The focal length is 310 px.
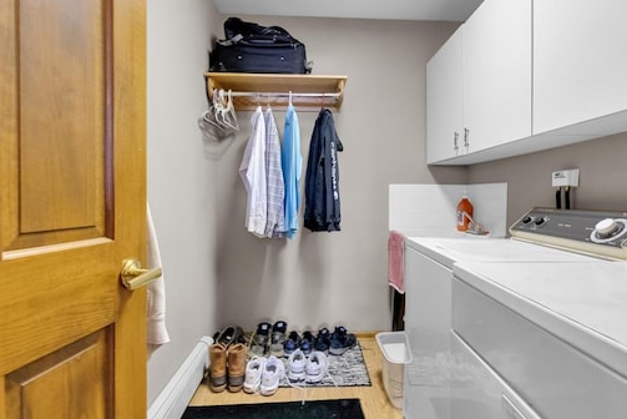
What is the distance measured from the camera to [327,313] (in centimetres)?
231

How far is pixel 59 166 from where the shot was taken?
59cm

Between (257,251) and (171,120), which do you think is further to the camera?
(257,251)

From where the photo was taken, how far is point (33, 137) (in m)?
0.54

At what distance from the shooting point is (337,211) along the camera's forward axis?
196 cm

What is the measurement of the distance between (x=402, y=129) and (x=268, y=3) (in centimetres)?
127

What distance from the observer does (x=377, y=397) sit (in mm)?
1679

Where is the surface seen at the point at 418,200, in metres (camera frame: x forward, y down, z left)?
(2.28, -0.07, -0.81)

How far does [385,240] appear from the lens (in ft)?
7.57

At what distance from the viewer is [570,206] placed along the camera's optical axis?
1291 mm

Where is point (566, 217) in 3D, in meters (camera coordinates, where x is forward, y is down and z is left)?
(1.17, 0.03, -1.03)

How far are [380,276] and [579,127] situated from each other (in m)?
1.61

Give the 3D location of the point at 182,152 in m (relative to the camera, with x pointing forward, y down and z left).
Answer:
(1.64, -0.30, 0.68)

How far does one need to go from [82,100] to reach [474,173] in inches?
88.5

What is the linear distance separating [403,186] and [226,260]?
1.43 meters

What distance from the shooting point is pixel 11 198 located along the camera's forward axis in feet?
1.67

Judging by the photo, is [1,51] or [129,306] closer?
[1,51]

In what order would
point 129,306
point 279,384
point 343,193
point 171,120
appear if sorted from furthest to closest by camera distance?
point 343,193 > point 279,384 > point 171,120 > point 129,306

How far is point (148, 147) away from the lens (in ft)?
4.25

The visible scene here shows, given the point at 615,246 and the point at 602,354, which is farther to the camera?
the point at 615,246

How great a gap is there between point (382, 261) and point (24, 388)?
2047 mm

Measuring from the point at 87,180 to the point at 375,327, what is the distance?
2.14 metres

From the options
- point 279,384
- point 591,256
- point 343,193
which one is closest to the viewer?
point 591,256
